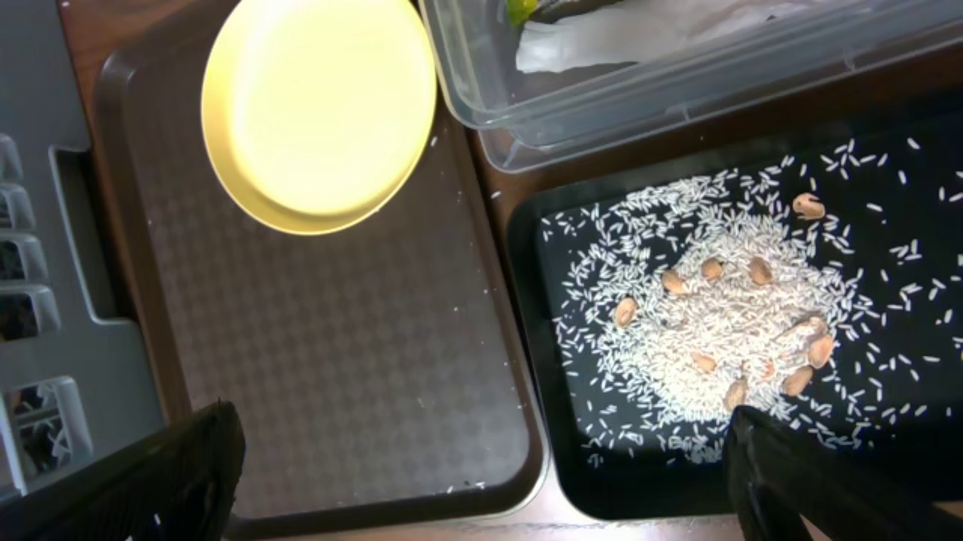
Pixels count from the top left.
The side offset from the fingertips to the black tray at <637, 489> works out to 10 cm right.
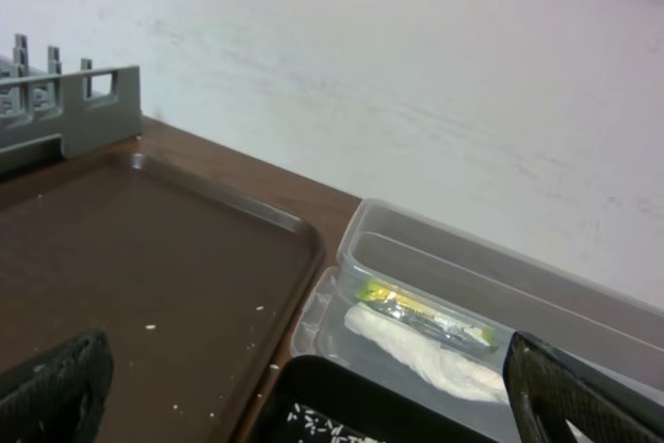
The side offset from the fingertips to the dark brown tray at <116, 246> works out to 17 cm left.
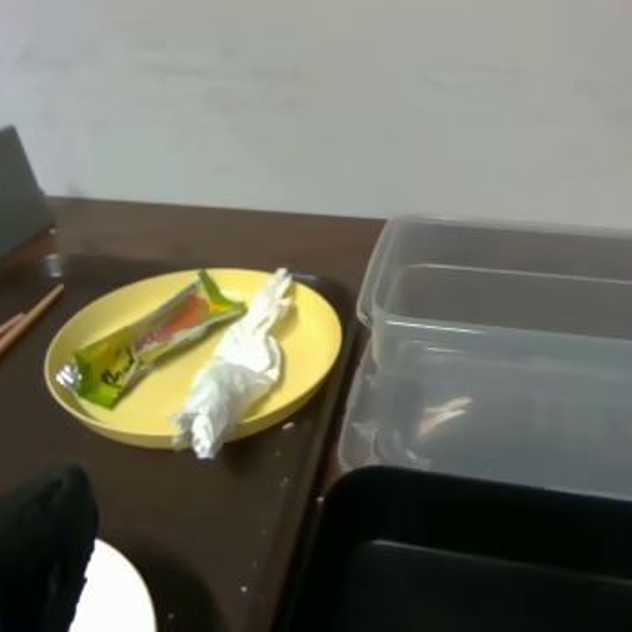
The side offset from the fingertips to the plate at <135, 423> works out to 14 cm left.
